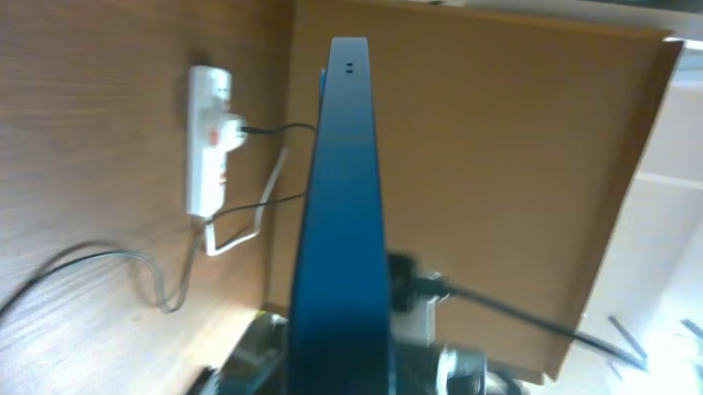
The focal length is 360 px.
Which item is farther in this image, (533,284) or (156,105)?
(533,284)

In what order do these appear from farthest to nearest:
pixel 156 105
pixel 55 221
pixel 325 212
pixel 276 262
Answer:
pixel 276 262 → pixel 156 105 → pixel 55 221 → pixel 325 212

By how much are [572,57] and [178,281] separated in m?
0.856

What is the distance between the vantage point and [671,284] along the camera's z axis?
2.463m

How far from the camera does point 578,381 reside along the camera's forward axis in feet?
9.011

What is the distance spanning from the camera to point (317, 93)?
846 millimetres

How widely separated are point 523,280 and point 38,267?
2.993ft

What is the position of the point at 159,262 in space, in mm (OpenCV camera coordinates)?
(-250, 84, 465)

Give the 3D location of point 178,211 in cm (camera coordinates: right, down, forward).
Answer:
(-23.6, 1.9, 48.7)

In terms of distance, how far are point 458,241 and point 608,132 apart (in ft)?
1.311

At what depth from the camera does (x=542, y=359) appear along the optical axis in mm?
926

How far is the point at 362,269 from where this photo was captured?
7.3 centimetres

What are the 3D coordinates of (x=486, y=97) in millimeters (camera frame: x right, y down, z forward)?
(296, -220, 785)

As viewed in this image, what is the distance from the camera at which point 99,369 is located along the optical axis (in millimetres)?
390

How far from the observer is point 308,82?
843 mm

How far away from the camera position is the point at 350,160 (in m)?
0.093

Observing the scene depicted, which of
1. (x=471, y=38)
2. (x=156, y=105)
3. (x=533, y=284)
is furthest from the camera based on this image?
(x=533, y=284)

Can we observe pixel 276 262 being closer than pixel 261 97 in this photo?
No

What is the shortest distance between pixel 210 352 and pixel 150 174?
415 mm

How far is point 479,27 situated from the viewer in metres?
0.756

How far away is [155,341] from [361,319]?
53.0 cm

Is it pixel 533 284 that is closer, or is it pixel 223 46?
pixel 223 46

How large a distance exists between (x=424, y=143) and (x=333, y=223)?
0.782 meters
